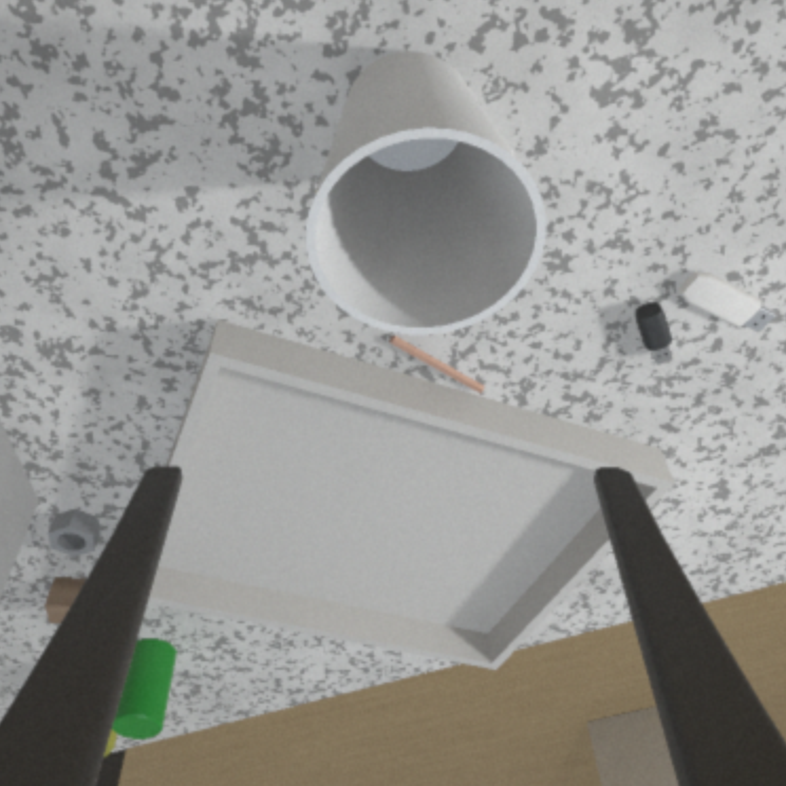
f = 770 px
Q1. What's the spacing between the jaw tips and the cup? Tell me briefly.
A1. Roughly 177 millimetres.

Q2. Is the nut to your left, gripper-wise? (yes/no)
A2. yes

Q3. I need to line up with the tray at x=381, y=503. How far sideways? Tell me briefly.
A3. My estimate is 3 millimetres left.

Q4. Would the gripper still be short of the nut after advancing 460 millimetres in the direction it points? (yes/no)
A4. no

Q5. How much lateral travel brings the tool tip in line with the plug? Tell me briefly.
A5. That's 130 millimetres right.

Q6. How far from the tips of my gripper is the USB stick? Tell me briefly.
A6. Something like 278 millimetres.

